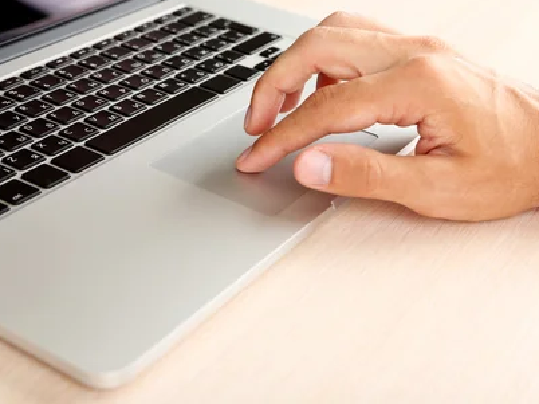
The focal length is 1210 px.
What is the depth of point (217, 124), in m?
0.673
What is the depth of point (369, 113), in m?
0.620
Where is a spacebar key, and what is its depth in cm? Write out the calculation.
Location: (149, 121)
Endpoints: (91, 148), (215, 93)
Apparent size = sqrt((215 - 91)^2 + (148 - 93)^2) = 136 px
Real size ≈ 7.4 cm
Distance from the camera = focal length * real size / apparent size = 1210 * 7.4 / 136 = 65.8 cm
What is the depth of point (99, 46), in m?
0.742
